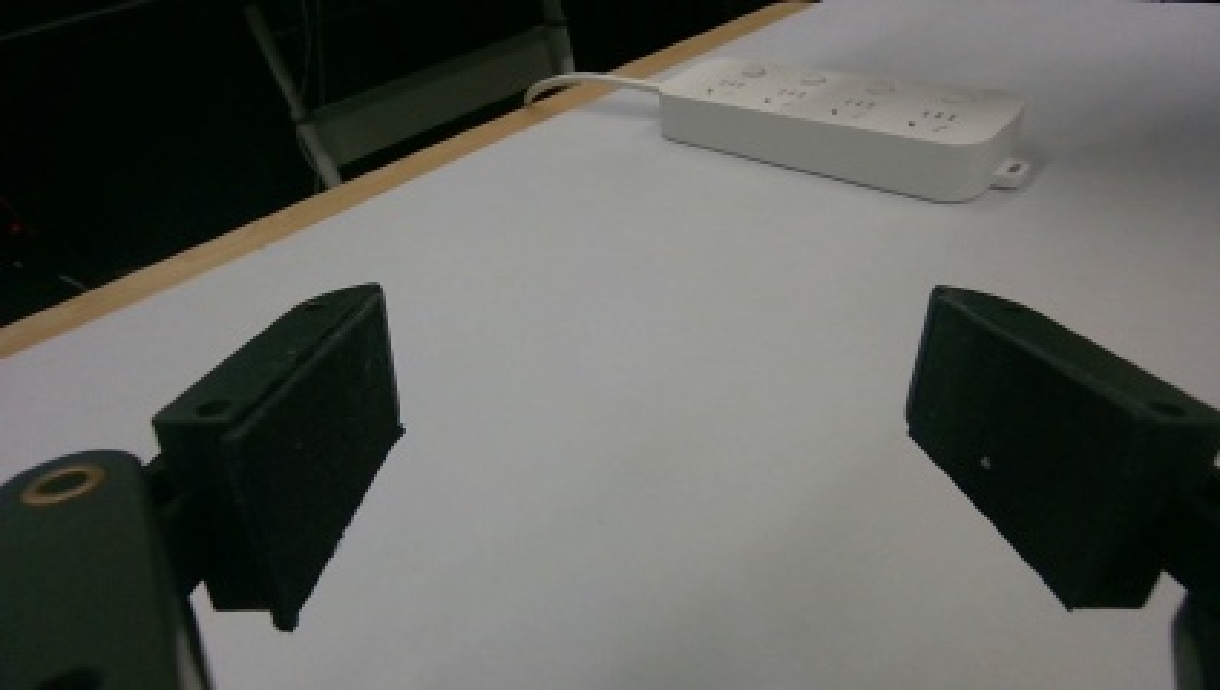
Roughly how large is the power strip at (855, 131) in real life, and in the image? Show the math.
Actual size ~ 19.6 cm
Endpoints: (663, 109), (1011, 150)
Size in pixels = sqrt((1011 - 663)**2 + (150 - 109)**2) = 350 px
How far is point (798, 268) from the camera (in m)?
0.286
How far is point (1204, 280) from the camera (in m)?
0.237
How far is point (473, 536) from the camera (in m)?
0.202
